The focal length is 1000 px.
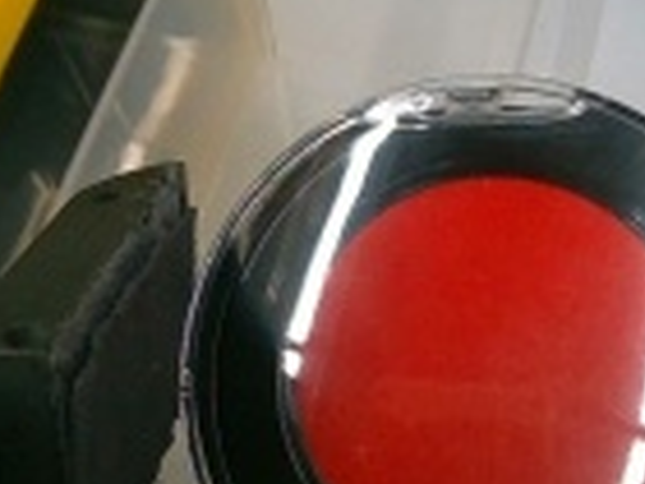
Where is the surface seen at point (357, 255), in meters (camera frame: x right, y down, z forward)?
(0.003, 0.001, 0.086)

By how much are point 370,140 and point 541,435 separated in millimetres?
29

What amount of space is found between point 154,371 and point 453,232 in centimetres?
2.8

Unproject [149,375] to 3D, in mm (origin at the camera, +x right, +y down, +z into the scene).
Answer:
(-14, 11, 86)

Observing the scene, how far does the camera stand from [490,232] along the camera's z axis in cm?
8.6

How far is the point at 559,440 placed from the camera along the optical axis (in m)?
0.08

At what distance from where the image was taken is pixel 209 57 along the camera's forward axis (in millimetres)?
224

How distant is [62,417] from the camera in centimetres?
6.9

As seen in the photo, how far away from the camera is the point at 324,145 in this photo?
0.09m

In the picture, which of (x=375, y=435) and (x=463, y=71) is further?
(x=463, y=71)

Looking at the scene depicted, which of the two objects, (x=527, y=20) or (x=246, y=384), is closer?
(x=246, y=384)

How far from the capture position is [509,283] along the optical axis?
0.276ft

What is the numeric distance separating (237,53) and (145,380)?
0.16 meters

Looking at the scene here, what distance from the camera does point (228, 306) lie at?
8.6 centimetres

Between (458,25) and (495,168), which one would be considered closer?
(495,168)

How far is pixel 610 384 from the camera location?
81mm

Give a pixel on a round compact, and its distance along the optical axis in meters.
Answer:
[499,389], 0.081 meters
